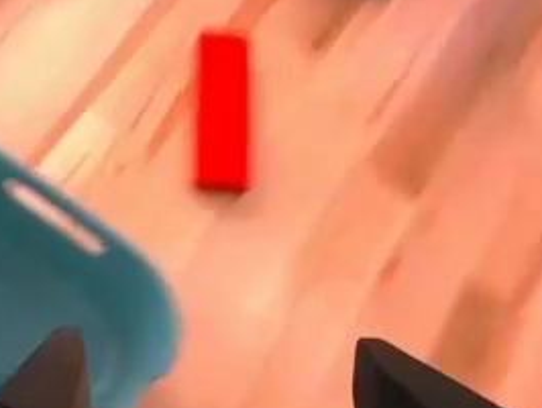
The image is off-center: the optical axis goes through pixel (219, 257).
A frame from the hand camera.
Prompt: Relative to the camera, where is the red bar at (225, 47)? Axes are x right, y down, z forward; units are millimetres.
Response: [4, -115, 363]

